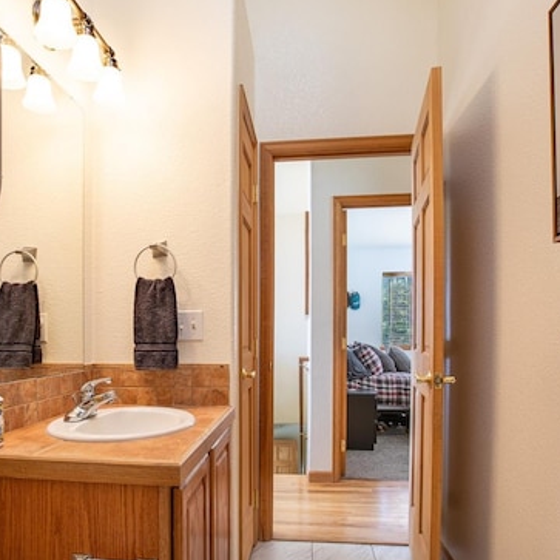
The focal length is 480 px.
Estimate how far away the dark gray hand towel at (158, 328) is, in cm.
182.0
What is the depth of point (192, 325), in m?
1.883
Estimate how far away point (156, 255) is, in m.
1.911
